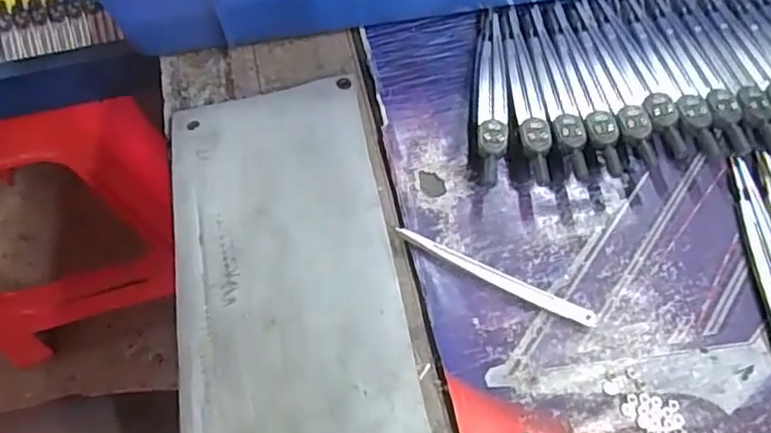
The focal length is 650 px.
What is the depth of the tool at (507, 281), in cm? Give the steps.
Opposite edges: (400, 235), (596, 324)
Physical size across the line of sight ≈ 9.5 cm
Apparent size = √((596 - 400)² + (324 - 235)²) = 215 px
Depth = focal length × physical size / apparent size = 650 × 9.5 / 215 = 28.7 cm
